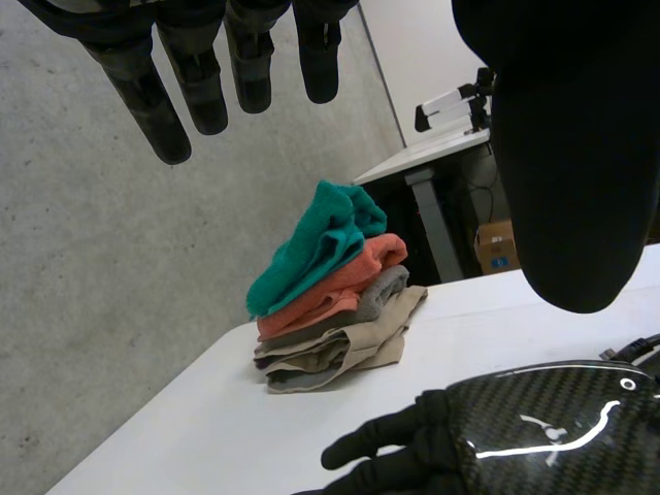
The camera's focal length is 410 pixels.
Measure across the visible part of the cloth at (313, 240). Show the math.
Physical span ≈ 22.0 cm
Edges: (246, 301), (366, 194)
Span in pixels = √((366 - 246)² + (301 - 194)²) = 161 px
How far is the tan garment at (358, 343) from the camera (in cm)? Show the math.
Physical span ≈ 21.6 cm
Edges: (268, 382), (407, 322)
Span in pixels = √((407 - 268)² + (382 - 322)²) = 151 px
Distance = focal length × physical span / span in pixels = 410 × 21.6 / 151 = 58.6 cm
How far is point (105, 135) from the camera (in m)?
0.766
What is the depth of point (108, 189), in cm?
74.7
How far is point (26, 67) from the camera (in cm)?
66.6
